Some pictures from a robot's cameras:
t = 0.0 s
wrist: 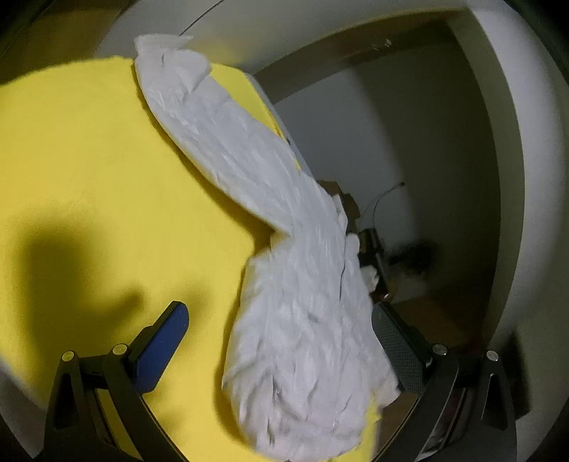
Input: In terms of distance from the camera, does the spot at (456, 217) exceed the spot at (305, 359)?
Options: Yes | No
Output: Yes
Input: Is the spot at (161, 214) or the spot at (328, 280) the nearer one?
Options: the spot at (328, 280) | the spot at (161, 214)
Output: the spot at (161, 214)
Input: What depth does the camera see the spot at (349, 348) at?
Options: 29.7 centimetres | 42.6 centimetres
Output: 42.6 centimetres
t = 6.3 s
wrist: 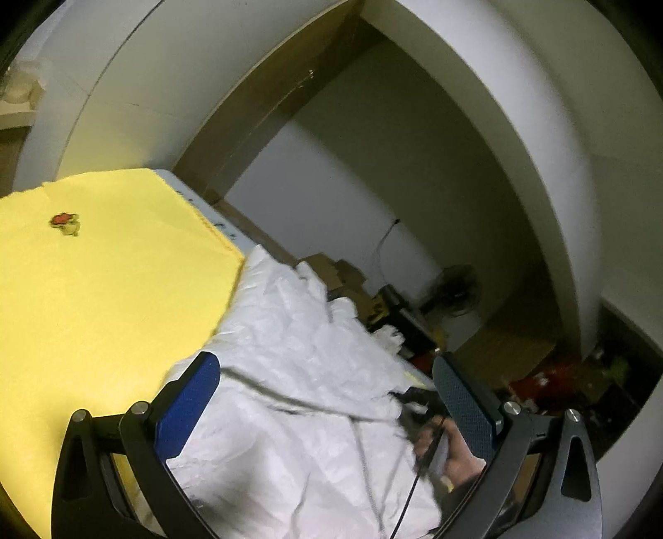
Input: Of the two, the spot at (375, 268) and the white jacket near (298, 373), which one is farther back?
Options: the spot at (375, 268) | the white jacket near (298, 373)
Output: the spot at (375, 268)
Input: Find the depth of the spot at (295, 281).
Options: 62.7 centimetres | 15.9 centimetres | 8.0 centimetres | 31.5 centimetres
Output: 62.7 centimetres
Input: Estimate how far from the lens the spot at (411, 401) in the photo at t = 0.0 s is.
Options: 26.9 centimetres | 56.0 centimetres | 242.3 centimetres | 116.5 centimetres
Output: 116.5 centimetres
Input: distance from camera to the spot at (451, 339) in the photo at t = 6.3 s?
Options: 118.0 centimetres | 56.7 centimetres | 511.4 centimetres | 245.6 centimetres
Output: 245.6 centimetres
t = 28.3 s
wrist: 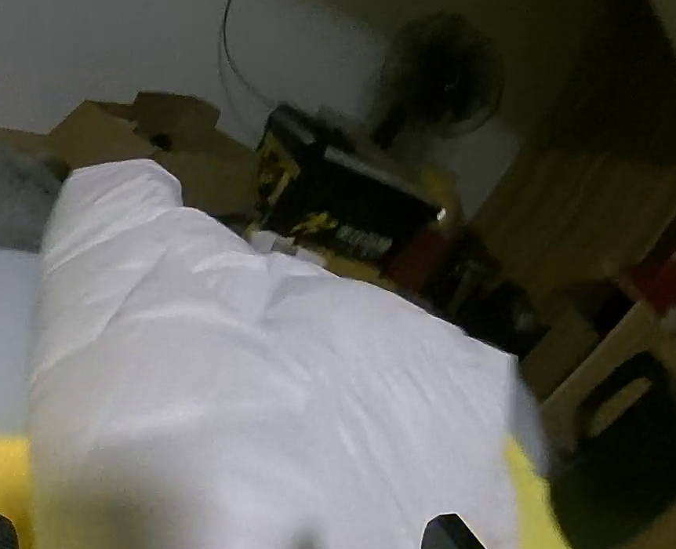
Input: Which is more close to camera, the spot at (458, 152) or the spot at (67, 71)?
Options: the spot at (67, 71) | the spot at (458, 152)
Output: the spot at (67, 71)
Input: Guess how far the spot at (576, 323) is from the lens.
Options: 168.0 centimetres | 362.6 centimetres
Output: 168.0 centimetres
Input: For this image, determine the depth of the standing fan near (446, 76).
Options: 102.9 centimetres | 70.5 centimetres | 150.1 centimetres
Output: 150.1 centimetres
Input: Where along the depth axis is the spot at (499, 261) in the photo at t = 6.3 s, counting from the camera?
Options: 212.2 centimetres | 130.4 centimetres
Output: 212.2 centimetres
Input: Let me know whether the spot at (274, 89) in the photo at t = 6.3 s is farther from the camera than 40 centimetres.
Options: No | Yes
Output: Yes
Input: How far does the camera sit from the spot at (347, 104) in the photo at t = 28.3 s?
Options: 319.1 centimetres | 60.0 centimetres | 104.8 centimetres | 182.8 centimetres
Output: 182.8 centimetres
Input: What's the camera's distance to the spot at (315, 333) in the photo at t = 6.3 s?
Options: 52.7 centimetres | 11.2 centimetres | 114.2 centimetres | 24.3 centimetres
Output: 52.7 centimetres
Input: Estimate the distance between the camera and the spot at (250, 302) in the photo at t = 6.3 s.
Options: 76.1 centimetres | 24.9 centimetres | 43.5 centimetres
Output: 43.5 centimetres
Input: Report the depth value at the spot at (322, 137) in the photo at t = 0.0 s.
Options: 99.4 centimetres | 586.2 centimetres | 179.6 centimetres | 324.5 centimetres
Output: 179.6 centimetres
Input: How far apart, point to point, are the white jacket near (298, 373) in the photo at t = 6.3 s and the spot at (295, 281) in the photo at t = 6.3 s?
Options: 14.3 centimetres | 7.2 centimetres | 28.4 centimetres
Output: 28.4 centimetres
